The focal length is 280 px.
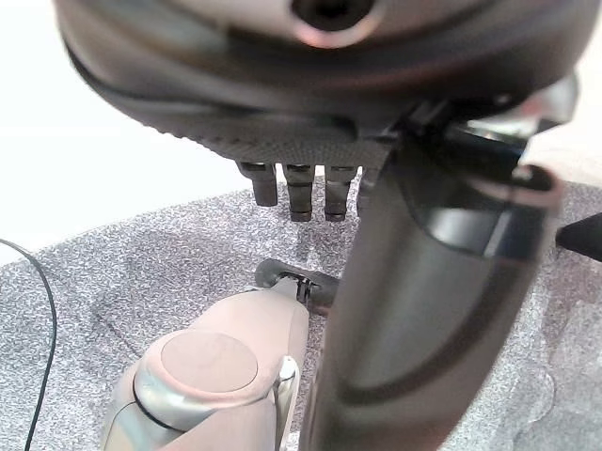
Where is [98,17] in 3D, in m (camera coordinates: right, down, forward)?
(-0.061, -0.063, 0.079)

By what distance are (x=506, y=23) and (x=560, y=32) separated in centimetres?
2.3

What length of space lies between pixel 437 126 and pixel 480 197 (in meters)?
0.03

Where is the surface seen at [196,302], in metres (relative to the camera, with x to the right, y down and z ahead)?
(-0.199, 0.110, 0.486)

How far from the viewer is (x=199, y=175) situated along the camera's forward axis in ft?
1.57

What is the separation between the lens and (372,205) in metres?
0.10

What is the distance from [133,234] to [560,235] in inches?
30.59

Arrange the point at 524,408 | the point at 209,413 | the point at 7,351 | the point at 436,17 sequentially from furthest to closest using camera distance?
the point at 524,408 > the point at 7,351 > the point at 209,413 > the point at 436,17

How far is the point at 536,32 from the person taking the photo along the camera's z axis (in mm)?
81

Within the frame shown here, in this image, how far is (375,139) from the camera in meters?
0.09

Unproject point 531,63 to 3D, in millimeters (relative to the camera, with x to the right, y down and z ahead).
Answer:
(68, -54, 88)

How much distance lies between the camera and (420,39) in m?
0.08

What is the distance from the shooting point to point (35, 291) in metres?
0.46

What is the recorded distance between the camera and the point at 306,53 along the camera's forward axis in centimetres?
8.0

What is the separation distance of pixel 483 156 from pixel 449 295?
45 millimetres

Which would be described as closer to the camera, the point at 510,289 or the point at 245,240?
the point at 510,289

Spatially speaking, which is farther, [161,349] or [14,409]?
[14,409]

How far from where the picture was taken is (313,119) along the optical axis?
0.09 meters

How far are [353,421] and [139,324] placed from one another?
0.47 meters

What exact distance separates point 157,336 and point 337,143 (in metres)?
0.51

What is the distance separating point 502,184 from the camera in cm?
8.6

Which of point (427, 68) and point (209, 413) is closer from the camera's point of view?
point (427, 68)

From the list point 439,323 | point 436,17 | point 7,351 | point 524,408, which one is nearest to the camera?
point 436,17
